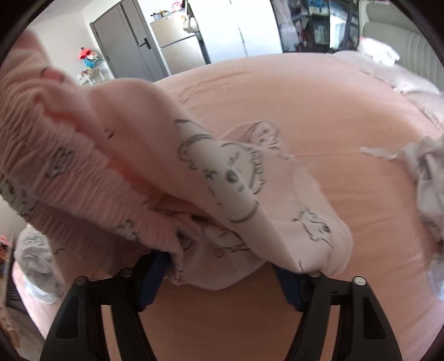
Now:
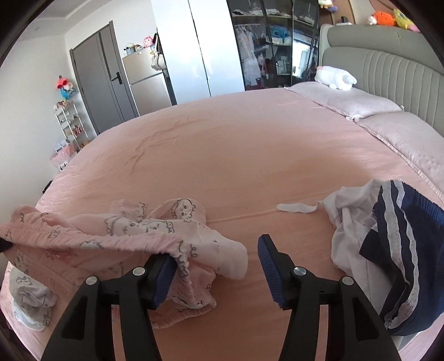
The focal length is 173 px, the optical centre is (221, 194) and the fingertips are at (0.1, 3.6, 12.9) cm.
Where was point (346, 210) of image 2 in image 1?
[431, 157]
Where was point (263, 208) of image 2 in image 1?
[344, 148]
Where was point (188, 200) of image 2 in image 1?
[268, 123]
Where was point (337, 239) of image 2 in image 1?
[422, 188]
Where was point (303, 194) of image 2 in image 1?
[380, 142]
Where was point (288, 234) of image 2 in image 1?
[378, 177]
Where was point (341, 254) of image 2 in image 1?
[429, 202]
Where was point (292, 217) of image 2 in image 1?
[375, 161]
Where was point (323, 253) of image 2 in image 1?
[410, 202]
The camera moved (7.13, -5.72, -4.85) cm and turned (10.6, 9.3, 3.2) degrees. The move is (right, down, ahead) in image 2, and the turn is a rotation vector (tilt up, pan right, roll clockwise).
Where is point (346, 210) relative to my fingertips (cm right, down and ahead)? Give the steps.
Same point in image 1: (431, 157)
Lens distortion: too large to triangulate
Depth ~ 16.4 cm
Right of the camera ~ 14.8 cm
Down from the camera ~ 1.9 cm
From the fingertips = (right, down, depth) - fingertips = (14.8, 1.9, 16.4) - (0.1, 3.6, 12.9) = (14.7, -1.7, 3.5) cm
Between the fingers? no
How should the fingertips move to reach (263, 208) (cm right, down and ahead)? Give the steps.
Same point in image 1: (344, 148)
Lens distortion: too large to triangulate
Depth ~ 27.1 cm
Right of the camera ~ 6.8 cm
Down from the camera ~ 2.2 cm
From the fingertips = (right, down, depth) - fingertips = (6.8, 2.2, 27.1) - (0.1, 3.6, 12.9) = (6.7, -1.4, 14.2) cm
Between the fingers? no
